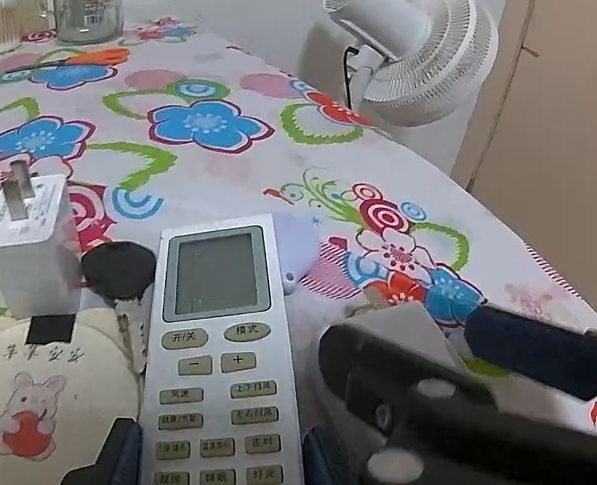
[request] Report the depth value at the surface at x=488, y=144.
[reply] 117.6 centimetres or so.
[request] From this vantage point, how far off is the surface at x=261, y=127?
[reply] I'd say 29.8 centimetres.
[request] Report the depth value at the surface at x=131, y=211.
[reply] 20.8 centimetres or so.
